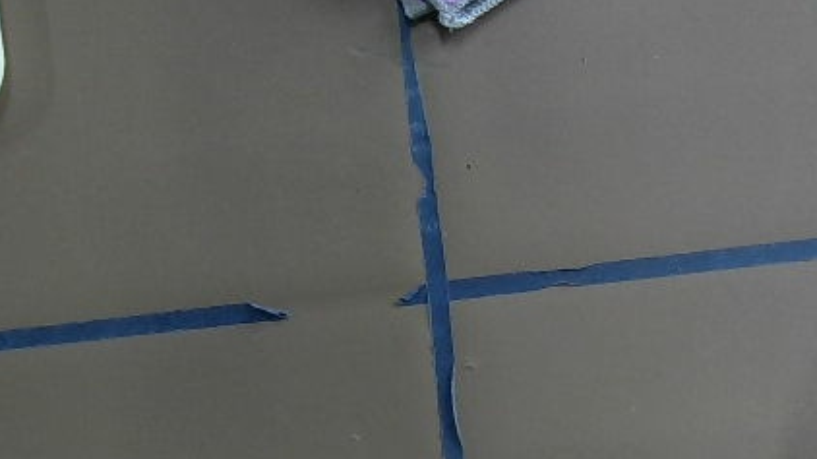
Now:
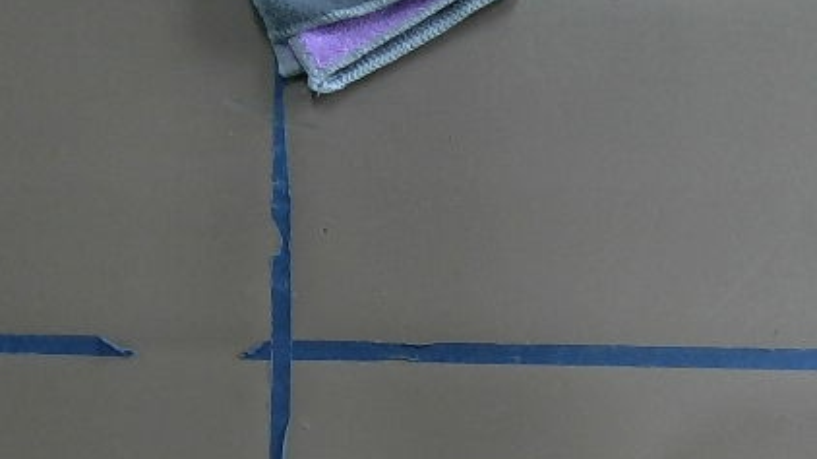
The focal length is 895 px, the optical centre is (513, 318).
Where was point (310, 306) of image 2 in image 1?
[463, 244]
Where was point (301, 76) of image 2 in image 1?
[429, 15]
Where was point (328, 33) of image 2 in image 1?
out of view
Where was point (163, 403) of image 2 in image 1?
[322, 362]
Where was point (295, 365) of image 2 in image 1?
[453, 305]
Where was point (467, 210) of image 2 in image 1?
[609, 128]
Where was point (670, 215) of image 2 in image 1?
[811, 108]
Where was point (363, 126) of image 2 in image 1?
[494, 59]
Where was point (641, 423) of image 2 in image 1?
[810, 316]
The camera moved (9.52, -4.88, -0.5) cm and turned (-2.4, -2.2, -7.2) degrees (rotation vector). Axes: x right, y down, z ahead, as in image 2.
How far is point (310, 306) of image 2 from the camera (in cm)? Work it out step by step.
In image 1: (463, 244)
Lens distortion: small
Without the rotation = (463, 244) rotated by (2.4, 2.2, 7.2) degrees = (509, 203)
Disparity in x = 509 - 310 = 199 px
Pixels from centre = 509 - 513 = -4 px
Depth = (focal length * move right - pixels from centre * move ahead) / disparity = (895 * 9.52 - (-4) * (-0.5)) / 199 = (8520.4 - 2) / 199 = 8518.4 / 199 = 42.8 cm
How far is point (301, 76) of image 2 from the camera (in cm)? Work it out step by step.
In image 1: (429, 15)
Lens distortion: small
Without the rotation = (429, 15) rotated by (2.4, 2.2, 7.2) degrees = (504, -33)
Disparity in x = 504 - 301 = 203 px
Pixels from centre = 504 - 513 = -9 px
Depth = (focal length * move right - pixels from centre * move ahead) / disparity = (895 * 9.52 - (-9) * (-0.5)) / 203 = (8520.4 - 4.5) / 203 = 8515.9 / 203 = 42.0 cm
